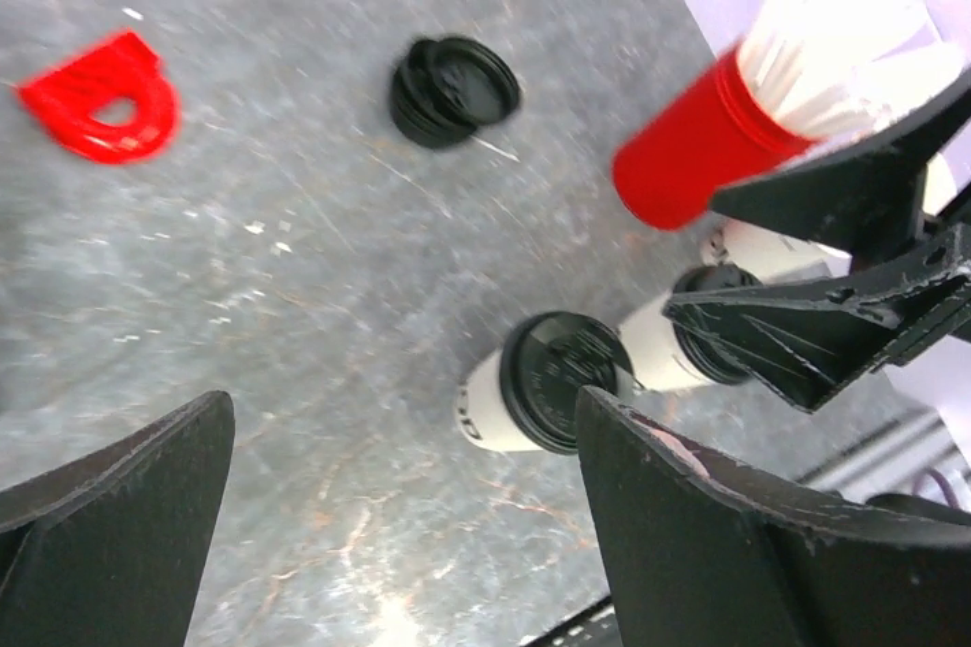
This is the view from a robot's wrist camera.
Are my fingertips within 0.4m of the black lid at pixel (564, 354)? Yes.
